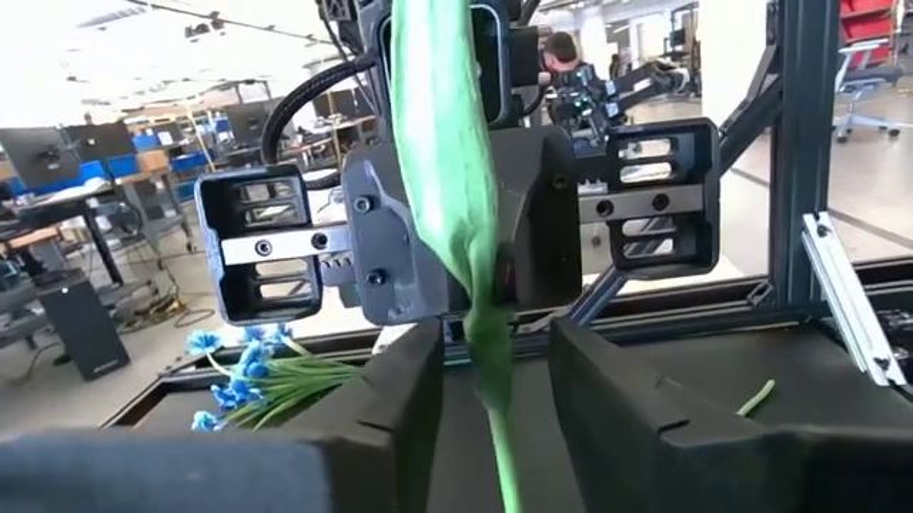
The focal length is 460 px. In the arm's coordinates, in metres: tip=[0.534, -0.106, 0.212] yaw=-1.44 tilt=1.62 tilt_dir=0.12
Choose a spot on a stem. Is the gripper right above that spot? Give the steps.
Stem: pixel (491, 385)
Going straight down, the gripper lands at: (502, 341)
Error right in the image ≈ -0.004 m
Error up in the image ≈ -0.009 m
Image right, in the arm's axes = (cos(yaw), sin(yaw)) = (cos(-1.44), sin(-1.44)) = (0.130, -0.991)
Image up, in the arm's axes = (-sin(yaw), cos(yaw)) = (0.991, 0.130)
Move = error right × image right + error up × image up = -0.004 × (0.130, -0.991) + (-0.009) × (0.991, 0.130) = (-0.009, 0.003) m
Goal = tip + move = (0.534, -0.106) + (-0.009, 0.003) = (0.525, -0.103) m
Distance to move = √((-0.009)² + 0.003²) = 0.009 m
Lined up (within 0.02 m)? 0.009 < 0.02, so yes
